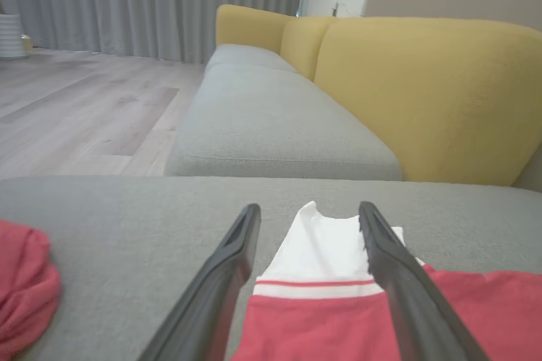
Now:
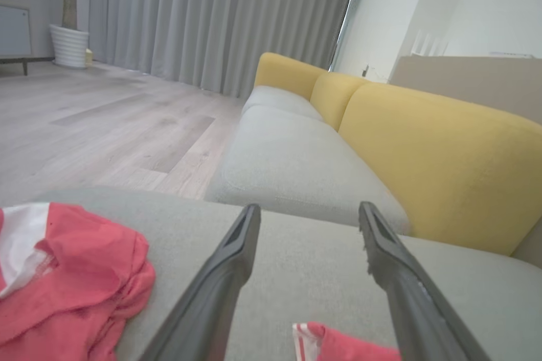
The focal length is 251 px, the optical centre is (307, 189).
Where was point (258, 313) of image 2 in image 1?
hidden
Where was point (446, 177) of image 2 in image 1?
[437, 108]
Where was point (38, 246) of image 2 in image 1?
out of view
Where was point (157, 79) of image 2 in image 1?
[109, 56]
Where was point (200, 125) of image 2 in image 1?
[163, 99]
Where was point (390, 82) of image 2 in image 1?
[364, 15]
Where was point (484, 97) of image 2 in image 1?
[470, 14]
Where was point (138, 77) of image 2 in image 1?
[87, 58]
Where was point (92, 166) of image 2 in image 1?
[46, 162]
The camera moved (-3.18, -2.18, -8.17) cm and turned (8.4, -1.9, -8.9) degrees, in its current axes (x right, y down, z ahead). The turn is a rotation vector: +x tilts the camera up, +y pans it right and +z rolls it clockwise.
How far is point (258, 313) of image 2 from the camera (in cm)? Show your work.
Match in image 1: hidden, so can't triangulate
Depth by eye ≈ 25.8 cm
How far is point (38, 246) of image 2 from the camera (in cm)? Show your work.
Match in image 1: out of view, so can't triangulate
Depth by eye ≈ 19.1 cm
